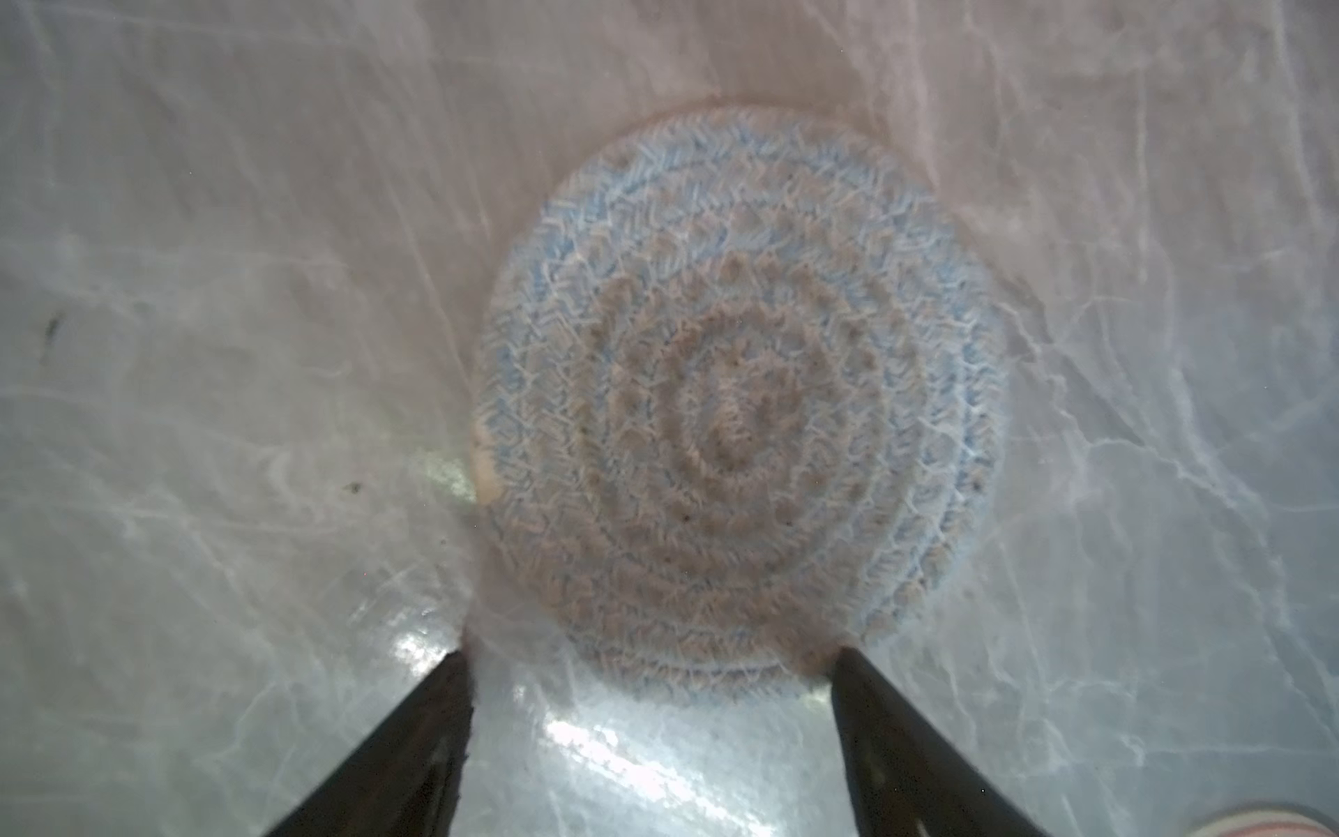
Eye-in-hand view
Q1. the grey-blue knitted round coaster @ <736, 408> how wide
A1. ~4.2 in

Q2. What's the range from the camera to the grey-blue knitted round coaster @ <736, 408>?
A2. ~3.7 in

